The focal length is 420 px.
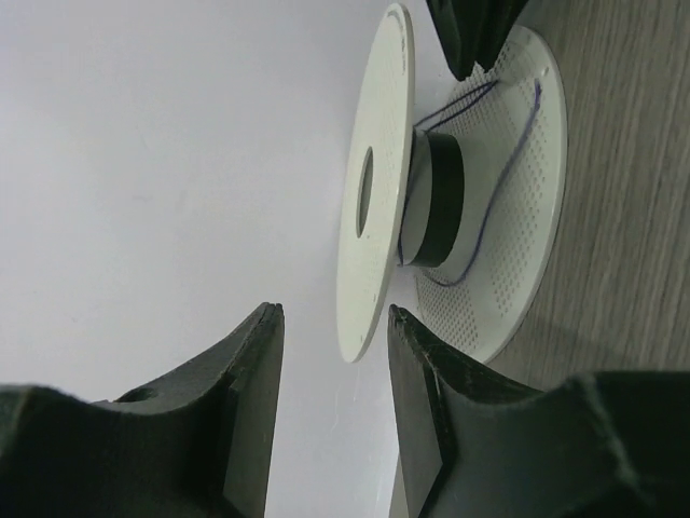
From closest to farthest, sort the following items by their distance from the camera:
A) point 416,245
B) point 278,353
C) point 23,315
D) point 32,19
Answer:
point 278,353 < point 416,245 < point 32,19 < point 23,315

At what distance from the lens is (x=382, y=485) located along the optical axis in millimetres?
392

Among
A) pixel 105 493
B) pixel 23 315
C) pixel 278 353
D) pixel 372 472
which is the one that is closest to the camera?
pixel 105 493

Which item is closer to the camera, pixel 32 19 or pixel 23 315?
pixel 32 19

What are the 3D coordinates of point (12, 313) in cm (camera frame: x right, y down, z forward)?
(-27.3, 4.3, 34.2)

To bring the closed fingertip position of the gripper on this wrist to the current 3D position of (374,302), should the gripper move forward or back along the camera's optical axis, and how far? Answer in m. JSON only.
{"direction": "forward", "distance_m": 0.027}

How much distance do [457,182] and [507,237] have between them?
0.069 meters

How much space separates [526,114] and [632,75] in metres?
0.064

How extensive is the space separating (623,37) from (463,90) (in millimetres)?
151

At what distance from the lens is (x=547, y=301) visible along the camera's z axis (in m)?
0.164

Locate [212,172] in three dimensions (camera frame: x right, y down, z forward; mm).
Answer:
(-107, -71, 339)

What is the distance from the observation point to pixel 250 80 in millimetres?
331

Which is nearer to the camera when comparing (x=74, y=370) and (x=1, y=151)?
(x=1, y=151)

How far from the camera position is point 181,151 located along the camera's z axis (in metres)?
0.334

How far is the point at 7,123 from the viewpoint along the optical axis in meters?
0.320

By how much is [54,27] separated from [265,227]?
0.701 ft

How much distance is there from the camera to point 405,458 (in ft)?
0.355

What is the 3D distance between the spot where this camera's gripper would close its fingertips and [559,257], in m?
0.087

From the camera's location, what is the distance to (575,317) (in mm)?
146

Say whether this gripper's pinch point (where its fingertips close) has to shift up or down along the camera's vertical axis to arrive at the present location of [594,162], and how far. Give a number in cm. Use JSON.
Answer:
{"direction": "up", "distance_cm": 5.2}

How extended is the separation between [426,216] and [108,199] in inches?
9.90

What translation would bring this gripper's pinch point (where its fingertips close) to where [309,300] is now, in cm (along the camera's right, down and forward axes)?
(-2.8, 1.5, 21.4)

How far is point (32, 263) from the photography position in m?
0.337

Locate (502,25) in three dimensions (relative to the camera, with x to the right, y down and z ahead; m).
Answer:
(0.074, -0.111, 0.198)

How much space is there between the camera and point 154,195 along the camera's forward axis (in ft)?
1.108

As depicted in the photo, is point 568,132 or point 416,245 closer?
point 568,132

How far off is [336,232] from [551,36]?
213 millimetres
